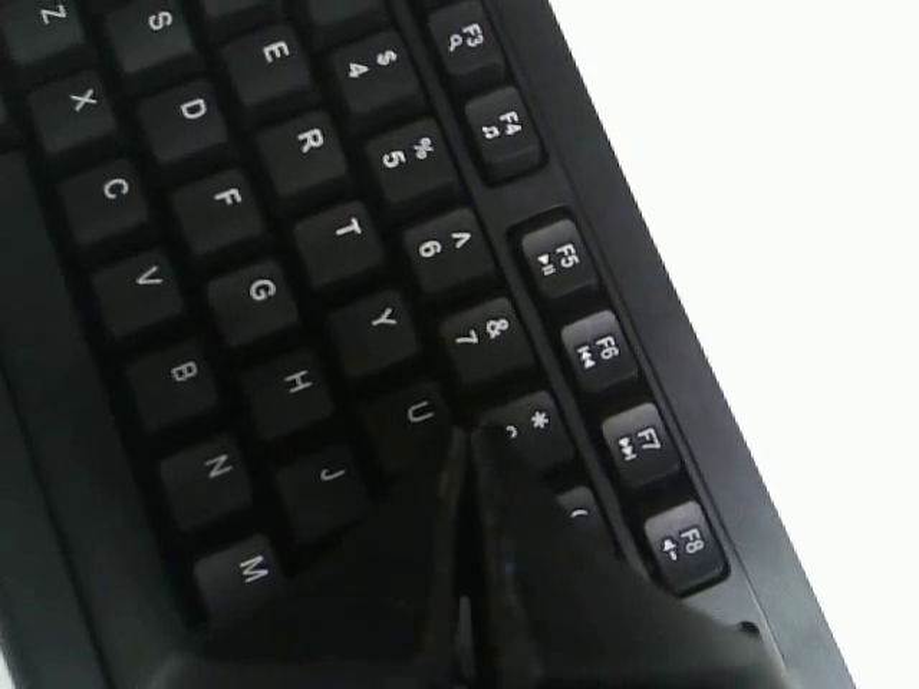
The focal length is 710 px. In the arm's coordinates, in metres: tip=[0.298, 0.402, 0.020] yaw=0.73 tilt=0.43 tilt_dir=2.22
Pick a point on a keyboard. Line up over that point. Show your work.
Keyboard: at (323, 233)
Going straight down, the gripper lands at: (464, 502)
Error right in the image ≈ -0.027 m
Error up in the image ≈ 0.050 m
Image right, in the arm's axes = (cos(yaw), sin(yaw)) = (cos(0.73), sin(0.73)) = (0.745, 0.667)
Image up, in the arm's axes = (-sin(yaw), cos(yaw)) = (-0.667, 0.745)
Move = error right × image right + error up × image up = -0.027 × (0.745, 0.667) + 0.050 × (-0.667, 0.745) = (-0.053, 0.019) m
Target = tip + move = (0.298, 0.402) + (-0.053, 0.019) = (0.245, 0.421) m
Distance to move = √((-0.053)² + 0.019²) = 0.056 m
Lined up to begin with (within 0.02 m)? 0.056 ≥ 0.02, so no
